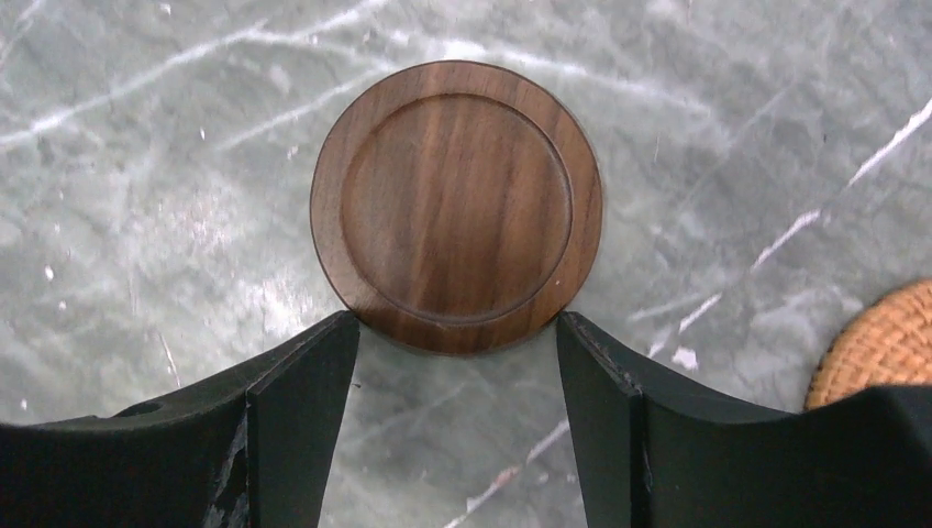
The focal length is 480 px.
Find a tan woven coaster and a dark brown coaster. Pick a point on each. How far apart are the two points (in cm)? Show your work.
Tan woven coaster: at (878, 354), depth ≈ 14.8 cm
Dark brown coaster: at (457, 187), depth ≈ 14.7 cm
Gap in the image plane ≈ 14.2 cm
Depth gap = 14.8 - 14.7 = 0.1 cm
Straight-line distance = √(gap in the image plane² + depth gap²) = √(14.2² + 0.1²) = 14.2 cm
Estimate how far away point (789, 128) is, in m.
0.150
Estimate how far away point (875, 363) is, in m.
0.148
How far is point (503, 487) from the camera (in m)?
0.157
